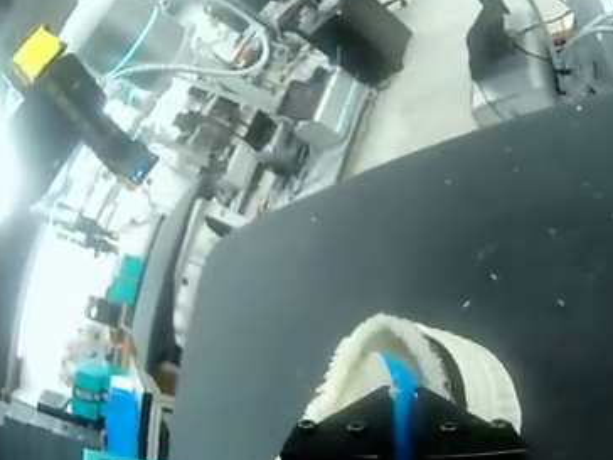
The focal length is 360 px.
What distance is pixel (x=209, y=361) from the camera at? 43.0cm
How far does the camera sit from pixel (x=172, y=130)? 346.9cm
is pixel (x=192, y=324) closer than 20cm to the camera No
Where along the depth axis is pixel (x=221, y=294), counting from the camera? 47.6cm
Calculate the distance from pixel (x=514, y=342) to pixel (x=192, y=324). 52.9cm
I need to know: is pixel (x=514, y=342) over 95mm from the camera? Yes
